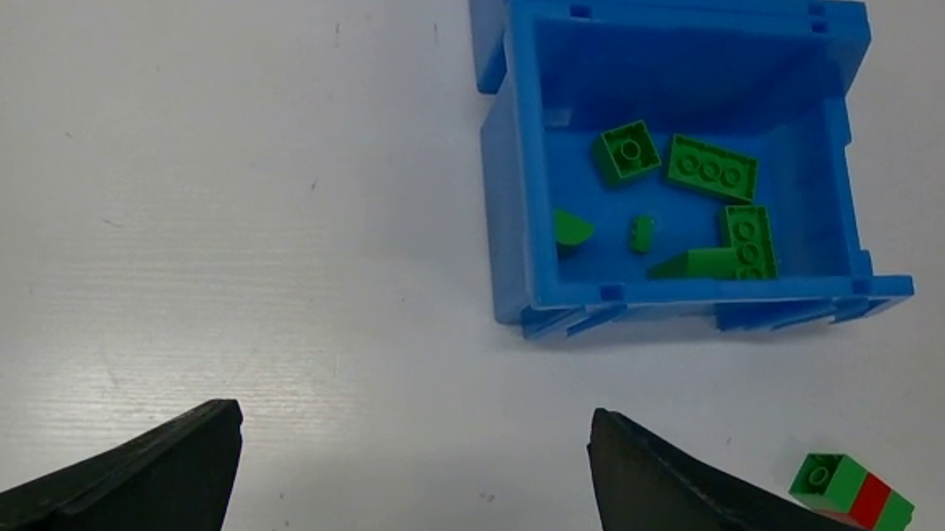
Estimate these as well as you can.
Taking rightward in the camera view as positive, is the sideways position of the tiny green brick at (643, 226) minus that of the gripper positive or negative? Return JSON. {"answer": "positive"}
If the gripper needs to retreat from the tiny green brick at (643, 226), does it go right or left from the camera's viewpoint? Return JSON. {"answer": "left"}
